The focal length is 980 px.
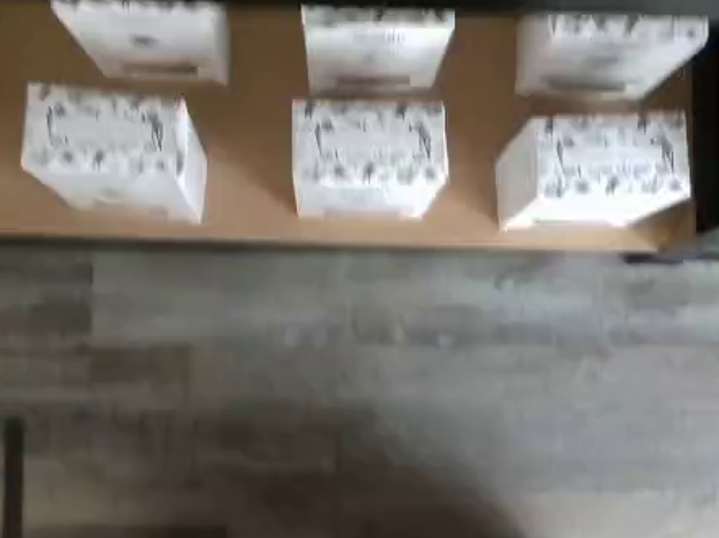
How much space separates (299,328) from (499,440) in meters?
0.234

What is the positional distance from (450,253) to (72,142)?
42.4cm

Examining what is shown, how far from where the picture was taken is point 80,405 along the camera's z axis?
99.2 centimetres

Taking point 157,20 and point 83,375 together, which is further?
point 83,375

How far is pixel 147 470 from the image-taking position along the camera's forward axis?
98.7cm

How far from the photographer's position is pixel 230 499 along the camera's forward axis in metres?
0.988

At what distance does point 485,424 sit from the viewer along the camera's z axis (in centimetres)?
100.4

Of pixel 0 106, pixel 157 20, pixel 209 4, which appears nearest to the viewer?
pixel 209 4

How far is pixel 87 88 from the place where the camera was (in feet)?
3.109

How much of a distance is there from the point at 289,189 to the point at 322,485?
0.299 meters

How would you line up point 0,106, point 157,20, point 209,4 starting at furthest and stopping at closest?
point 0,106 → point 157,20 → point 209,4

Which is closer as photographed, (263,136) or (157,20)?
(157,20)

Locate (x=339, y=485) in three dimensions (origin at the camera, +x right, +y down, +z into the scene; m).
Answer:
(-0.020, 0.217, 0.994)

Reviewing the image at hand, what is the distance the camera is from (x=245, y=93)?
95.6 centimetres

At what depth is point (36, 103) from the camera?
2.486 ft

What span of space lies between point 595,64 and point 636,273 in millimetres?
256

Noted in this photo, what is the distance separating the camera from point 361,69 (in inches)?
34.47

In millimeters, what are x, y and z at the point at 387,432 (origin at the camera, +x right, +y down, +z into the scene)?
(28, 166, 1000)

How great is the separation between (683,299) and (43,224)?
0.648 meters

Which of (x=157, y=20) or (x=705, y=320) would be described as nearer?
(x=157, y=20)

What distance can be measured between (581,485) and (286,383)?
1.031 ft

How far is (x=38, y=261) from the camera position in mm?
1010

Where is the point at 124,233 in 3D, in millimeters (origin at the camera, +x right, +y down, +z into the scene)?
(-225, -34, 939)
